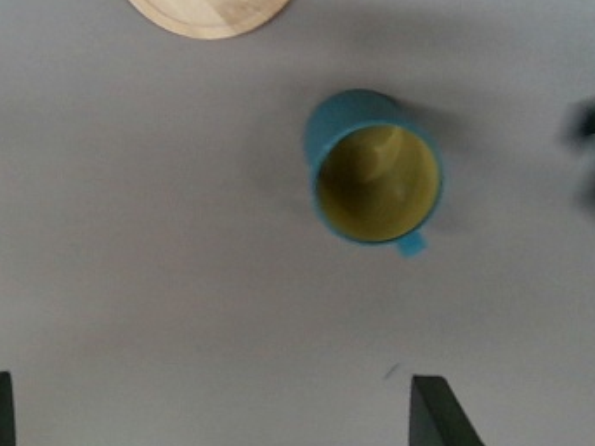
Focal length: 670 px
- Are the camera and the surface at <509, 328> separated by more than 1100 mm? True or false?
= False
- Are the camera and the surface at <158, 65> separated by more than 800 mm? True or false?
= False
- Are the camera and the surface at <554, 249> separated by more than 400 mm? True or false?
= True
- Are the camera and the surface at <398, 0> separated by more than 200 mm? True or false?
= True
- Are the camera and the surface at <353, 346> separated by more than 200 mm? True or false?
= True
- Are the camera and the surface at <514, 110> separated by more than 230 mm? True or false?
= True
